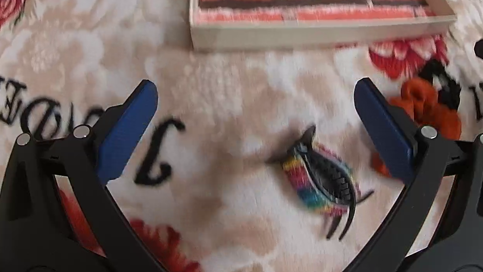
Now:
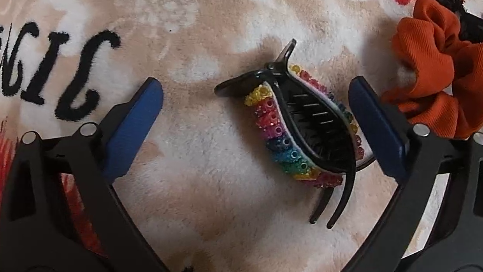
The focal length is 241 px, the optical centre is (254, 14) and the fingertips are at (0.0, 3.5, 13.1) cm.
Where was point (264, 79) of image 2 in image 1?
[297, 153]
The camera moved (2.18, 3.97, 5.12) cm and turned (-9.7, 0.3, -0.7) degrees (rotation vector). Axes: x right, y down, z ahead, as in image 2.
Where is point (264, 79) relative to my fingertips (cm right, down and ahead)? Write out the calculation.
Match in image 1: (297, 153)
Lens distortion: too large to triangulate
Depth by eye ≈ 9.7 cm
Right of the camera = (x - centre x) * depth / focal length = (264 - 254) * 9.7 / 241 = 0.4 cm
Down from the camera = (y - centre y) * depth / focal length = (79 - 14) * 9.7 / 241 = 2.6 cm
Offset = (right, down, depth) - fingertips = (0.4, 2.6, 9.7) - (0.0, 3.5, 13.1) = (0.4, -0.9, -3.4) cm
Is that point where the fingertips would close? maybe
